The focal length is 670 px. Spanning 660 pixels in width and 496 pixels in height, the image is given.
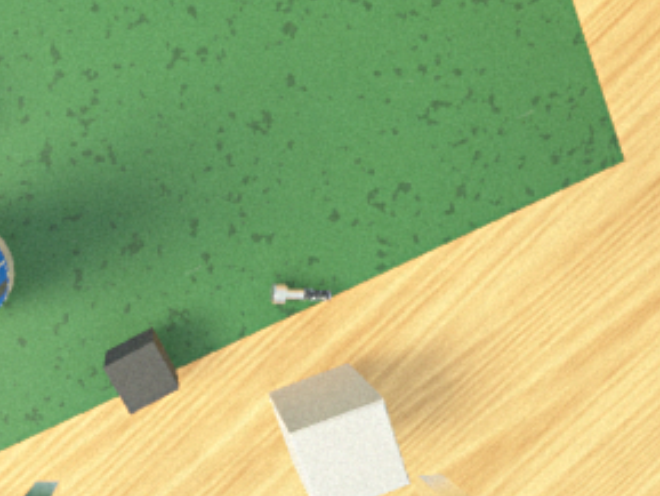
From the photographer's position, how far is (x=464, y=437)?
1.292 feet

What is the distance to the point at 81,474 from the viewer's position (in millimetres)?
338

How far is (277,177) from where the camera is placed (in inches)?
13.53

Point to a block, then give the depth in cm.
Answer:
(140, 371), 31.1 cm

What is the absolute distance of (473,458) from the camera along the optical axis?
0.397m

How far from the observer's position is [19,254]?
31.3 centimetres

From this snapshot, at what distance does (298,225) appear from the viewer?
35.0cm

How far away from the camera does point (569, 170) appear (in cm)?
38.6

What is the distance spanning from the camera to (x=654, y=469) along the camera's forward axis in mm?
428

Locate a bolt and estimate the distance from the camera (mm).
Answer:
(298, 293), 347 mm

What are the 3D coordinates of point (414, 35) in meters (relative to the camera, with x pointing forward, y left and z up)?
(0.352, -0.038, 0.104)
